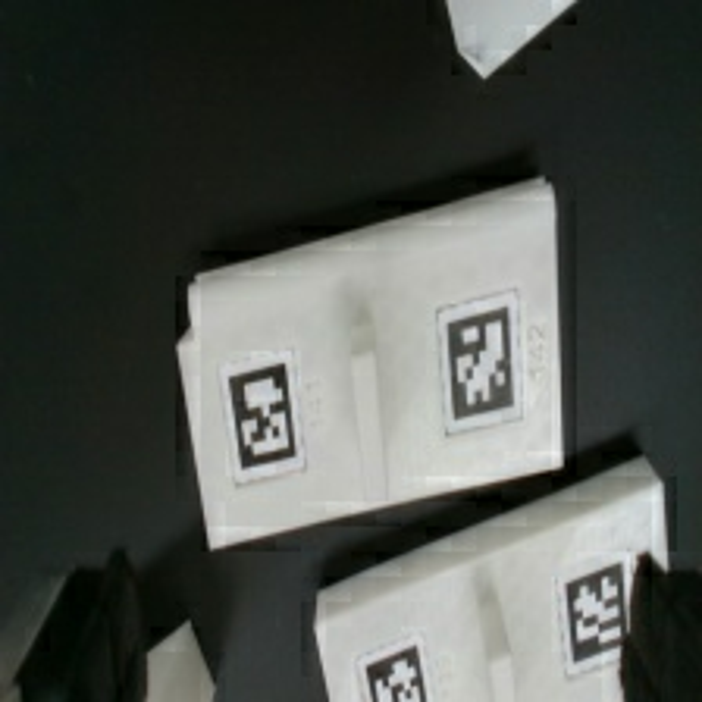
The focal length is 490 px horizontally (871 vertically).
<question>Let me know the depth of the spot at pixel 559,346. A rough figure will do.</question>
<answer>Approximately 17 centimetres.</answer>
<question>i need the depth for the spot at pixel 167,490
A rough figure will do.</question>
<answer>The camera is 19 centimetres from the spot at pixel 167,490.</answer>
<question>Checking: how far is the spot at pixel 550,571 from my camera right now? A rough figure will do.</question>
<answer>About 18 centimetres.</answer>
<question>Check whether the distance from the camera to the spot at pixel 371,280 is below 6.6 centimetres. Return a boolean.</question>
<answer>False</answer>
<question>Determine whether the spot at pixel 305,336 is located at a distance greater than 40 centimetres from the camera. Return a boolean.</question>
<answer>False</answer>
